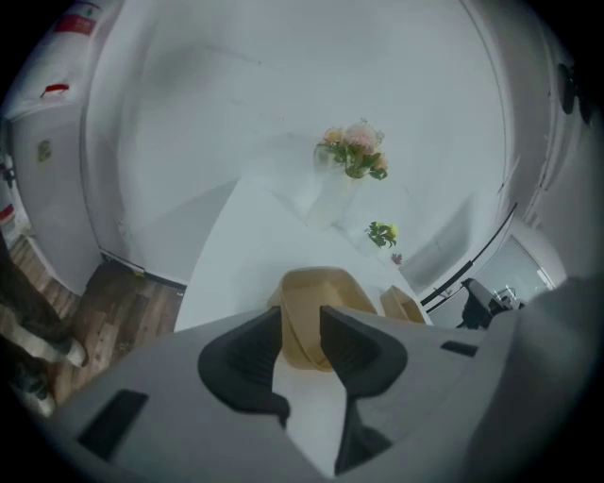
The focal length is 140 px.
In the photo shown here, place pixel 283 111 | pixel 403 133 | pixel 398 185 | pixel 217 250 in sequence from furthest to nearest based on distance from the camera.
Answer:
pixel 398 185 → pixel 403 133 → pixel 283 111 → pixel 217 250

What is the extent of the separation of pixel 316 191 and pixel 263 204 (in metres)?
0.200

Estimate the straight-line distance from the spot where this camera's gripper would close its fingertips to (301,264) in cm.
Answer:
17.2

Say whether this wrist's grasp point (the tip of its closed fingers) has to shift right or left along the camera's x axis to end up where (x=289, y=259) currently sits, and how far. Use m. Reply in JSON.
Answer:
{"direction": "left", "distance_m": 0.033}

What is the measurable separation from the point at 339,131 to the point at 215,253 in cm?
35.6

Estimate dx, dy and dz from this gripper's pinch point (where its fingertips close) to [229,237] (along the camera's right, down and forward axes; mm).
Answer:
(-131, -57, 115)

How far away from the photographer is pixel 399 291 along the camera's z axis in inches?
14.02

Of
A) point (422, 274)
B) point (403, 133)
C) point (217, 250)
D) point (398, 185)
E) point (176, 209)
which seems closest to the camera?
point (217, 250)

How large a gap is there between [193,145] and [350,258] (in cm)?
58.7

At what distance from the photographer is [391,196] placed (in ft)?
1.755

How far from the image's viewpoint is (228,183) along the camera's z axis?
0.397 m

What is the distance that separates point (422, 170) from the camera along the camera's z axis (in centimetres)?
46.7

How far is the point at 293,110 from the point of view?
30.1cm

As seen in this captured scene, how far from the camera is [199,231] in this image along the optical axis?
49.6 centimetres

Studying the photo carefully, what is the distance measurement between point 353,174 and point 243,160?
309 mm

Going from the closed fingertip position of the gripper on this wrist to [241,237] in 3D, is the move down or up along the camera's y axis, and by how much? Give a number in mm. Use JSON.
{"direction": "up", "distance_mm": 58}

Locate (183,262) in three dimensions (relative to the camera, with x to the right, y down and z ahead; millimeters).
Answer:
(-599, 118, 588)

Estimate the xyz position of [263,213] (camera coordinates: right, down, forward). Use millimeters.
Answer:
(-93, -63, 332)

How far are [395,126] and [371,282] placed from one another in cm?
52.8

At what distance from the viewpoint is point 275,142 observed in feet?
1.148

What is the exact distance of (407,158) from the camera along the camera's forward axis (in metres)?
0.427

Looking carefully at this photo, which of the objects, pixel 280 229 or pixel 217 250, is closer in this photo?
pixel 217 250

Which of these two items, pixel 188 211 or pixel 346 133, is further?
pixel 188 211

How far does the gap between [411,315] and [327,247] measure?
1.177ft

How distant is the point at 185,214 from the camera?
435mm

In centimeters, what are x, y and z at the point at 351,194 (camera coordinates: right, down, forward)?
(13.4, -12.1, 36.1)
